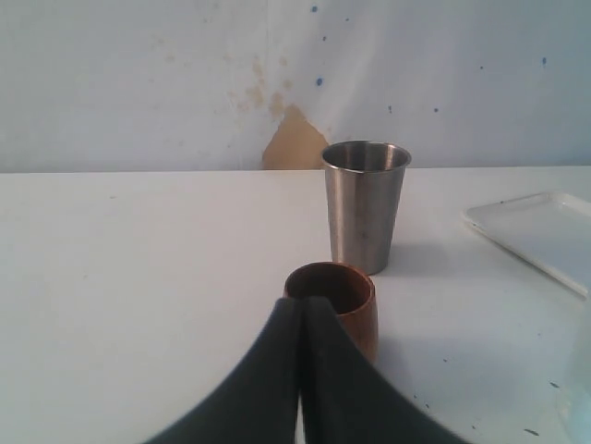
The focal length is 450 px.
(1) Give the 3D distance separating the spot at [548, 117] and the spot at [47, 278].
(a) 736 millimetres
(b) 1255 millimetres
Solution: (a)
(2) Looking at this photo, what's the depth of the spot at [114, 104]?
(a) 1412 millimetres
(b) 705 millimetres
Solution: (b)
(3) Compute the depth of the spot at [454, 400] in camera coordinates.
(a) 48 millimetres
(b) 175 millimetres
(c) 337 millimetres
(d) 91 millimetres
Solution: (c)
